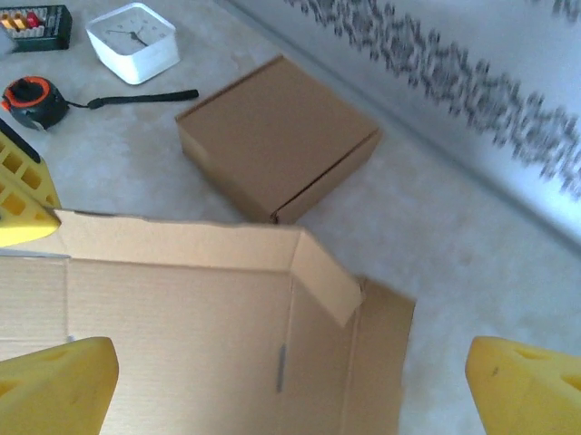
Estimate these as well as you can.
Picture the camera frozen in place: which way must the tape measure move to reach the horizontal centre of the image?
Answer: right
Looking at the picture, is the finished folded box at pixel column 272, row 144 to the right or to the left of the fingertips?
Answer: left
